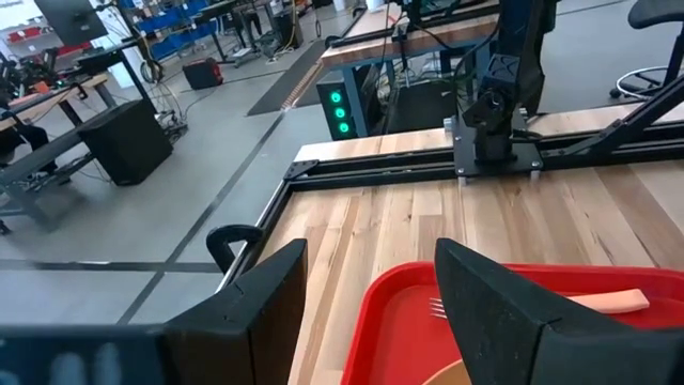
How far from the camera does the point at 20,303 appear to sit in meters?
2.14

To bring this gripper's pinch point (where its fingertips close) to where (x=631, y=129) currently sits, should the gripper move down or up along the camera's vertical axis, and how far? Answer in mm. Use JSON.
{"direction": "up", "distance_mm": 109}

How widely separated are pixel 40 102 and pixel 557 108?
3.88 meters

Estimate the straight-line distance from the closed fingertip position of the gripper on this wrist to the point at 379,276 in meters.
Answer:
0.33

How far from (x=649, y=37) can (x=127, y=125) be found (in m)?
4.44

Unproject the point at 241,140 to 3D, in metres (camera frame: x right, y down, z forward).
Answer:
(-1.003, -0.532, 3.361)

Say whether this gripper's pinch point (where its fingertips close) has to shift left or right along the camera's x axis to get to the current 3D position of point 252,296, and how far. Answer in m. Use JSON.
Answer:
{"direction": "left", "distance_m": 0.028}

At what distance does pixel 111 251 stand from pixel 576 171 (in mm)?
2709

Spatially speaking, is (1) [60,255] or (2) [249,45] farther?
(2) [249,45]

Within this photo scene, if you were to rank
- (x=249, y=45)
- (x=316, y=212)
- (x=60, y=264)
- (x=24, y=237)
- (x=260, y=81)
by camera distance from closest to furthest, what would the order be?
(x=316, y=212), (x=60, y=264), (x=24, y=237), (x=260, y=81), (x=249, y=45)

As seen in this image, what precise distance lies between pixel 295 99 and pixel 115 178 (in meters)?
1.93

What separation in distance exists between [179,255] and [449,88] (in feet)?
6.58

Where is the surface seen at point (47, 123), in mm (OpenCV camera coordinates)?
(-2952, -715, 3406)

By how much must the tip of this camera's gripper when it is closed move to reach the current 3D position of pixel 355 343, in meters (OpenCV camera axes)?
(0.002, 0.136, 0.252)

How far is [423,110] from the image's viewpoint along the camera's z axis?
6.692 ft

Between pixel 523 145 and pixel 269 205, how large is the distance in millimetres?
442

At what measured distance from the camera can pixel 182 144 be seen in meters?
3.63

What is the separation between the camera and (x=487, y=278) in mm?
77

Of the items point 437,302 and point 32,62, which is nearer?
point 437,302

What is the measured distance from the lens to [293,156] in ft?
9.28

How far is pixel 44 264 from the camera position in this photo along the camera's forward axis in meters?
2.44

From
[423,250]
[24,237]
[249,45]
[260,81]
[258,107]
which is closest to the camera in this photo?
[423,250]

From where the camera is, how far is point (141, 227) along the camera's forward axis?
2.52 meters

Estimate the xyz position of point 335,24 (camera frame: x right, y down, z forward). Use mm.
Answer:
(-156, -2891, 5820)

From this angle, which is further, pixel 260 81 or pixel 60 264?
pixel 260 81

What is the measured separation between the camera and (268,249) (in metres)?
0.55

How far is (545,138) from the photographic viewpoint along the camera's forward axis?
0.56m
